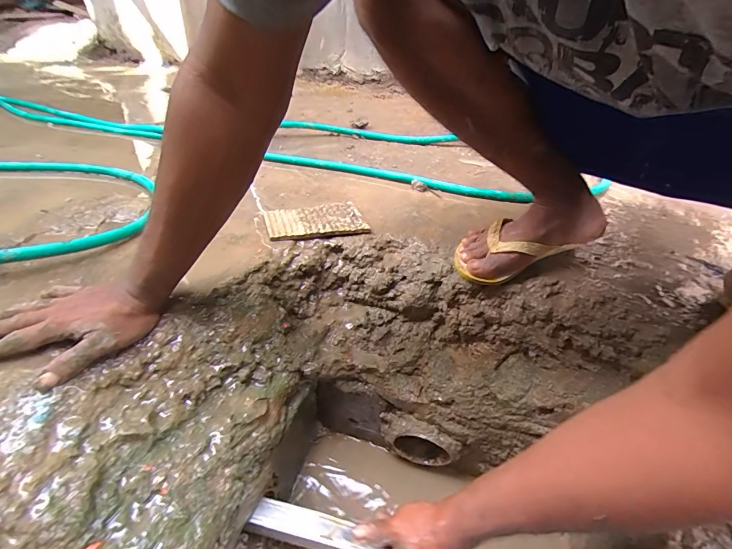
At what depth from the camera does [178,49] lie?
2.259m

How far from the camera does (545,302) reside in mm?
475

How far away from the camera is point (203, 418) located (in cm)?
39.7

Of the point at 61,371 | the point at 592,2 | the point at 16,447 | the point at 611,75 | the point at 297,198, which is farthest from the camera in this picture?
the point at 297,198

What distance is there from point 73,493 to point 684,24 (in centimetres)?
52.3

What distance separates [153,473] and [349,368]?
253 millimetres

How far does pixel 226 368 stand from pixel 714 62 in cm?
48.4

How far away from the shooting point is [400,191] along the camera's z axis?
72.2 centimetres

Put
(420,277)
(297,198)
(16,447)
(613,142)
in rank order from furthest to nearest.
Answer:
(297,198)
(420,277)
(613,142)
(16,447)

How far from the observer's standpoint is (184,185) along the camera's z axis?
0.324 metres

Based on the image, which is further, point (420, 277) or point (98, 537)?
point (420, 277)

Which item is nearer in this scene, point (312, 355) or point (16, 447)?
point (16, 447)

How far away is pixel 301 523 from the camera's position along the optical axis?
1.314ft

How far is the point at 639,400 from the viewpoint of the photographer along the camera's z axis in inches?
9.41

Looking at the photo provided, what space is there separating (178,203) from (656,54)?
1.214 feet

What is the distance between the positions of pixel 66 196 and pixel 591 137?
83.4cm

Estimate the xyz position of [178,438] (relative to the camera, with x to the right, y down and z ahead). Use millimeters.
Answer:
(-200, 176, 371)

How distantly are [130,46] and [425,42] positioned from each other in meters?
2.650

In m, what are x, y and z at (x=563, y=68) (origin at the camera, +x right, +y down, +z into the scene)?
(0.147, -0.153, 0.257)

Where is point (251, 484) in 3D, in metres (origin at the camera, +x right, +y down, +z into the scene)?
(-0.130, 0.238, 0.393)

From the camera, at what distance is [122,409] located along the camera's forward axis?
358 millimetres

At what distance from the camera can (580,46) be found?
0.225 m

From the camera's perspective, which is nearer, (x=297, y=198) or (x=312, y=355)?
(x=312, y=355)
